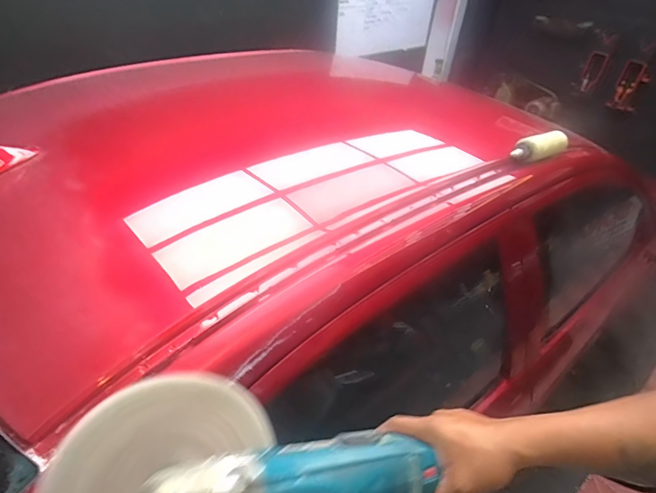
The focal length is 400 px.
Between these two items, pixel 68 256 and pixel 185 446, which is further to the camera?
pixel 68 256

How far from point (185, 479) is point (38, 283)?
0.344 meters

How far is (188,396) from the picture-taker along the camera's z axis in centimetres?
43.8

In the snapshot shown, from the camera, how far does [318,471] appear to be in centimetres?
38.0

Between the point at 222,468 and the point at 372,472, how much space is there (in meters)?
0.149

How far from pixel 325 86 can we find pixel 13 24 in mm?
1557

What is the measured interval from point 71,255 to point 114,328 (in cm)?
14.4

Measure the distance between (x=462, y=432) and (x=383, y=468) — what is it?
101 mm

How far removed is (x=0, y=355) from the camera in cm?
46.7

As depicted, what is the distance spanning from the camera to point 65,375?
459 mm

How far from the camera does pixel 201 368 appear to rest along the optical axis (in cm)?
49.5

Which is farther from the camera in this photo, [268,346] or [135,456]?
[268,346]

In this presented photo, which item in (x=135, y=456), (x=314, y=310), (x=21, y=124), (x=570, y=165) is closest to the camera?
(x=135, y=456)

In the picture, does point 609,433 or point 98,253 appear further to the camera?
point 98,253

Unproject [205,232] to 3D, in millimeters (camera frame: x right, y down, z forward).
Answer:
(-263, -29, 858)

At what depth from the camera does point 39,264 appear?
1.783 feet

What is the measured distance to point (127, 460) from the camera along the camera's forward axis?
39.1 cm

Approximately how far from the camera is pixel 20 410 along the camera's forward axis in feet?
1.436

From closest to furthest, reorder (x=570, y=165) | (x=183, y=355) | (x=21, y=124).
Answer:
1. (x=183, y=355)
2. (x=21, y=124)
3. (x=570, y=165)

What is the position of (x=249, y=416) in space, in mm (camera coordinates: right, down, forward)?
(-94, 201, 472)

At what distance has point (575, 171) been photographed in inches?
42.43

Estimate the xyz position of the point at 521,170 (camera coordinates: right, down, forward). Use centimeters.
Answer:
(44.2, -17.3, 90.8)

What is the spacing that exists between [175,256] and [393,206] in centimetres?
45.0
